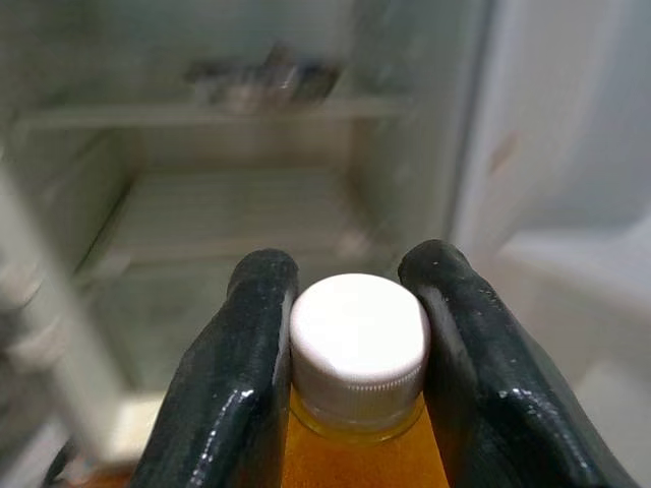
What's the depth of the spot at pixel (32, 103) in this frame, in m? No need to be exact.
About 0.40 metres.
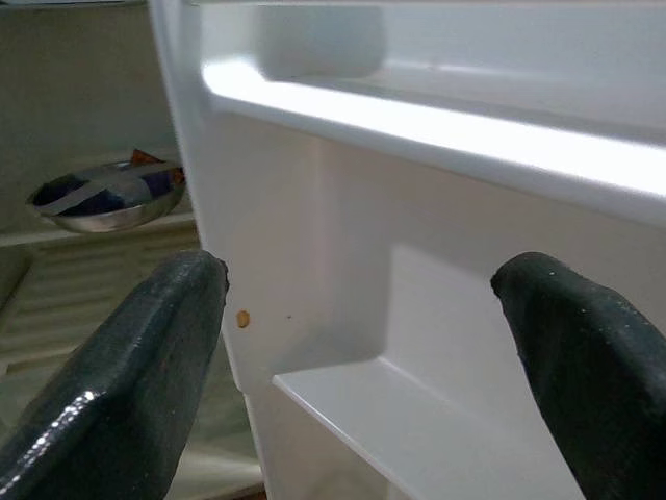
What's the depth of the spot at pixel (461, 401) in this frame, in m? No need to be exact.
About 0.26 metres.
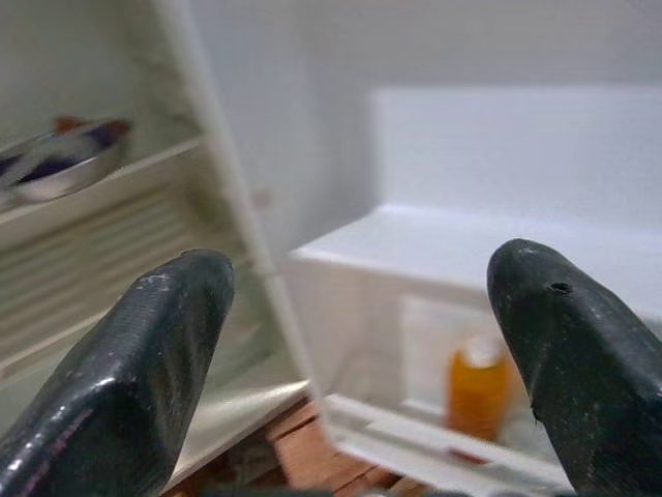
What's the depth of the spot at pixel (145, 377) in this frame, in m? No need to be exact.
About 0.06 metres.
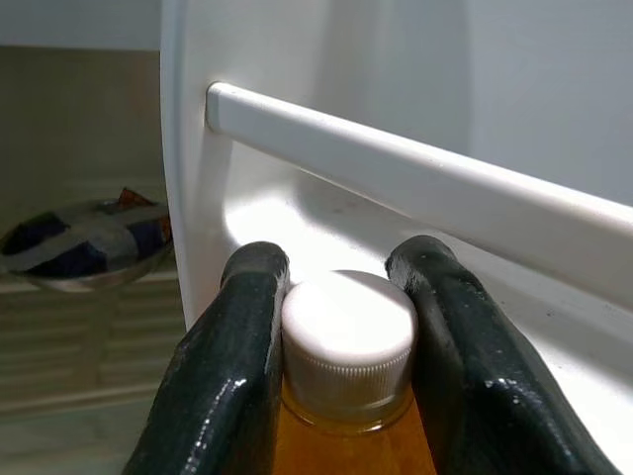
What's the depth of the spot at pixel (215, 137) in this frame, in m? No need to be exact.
About 0.13 metres.
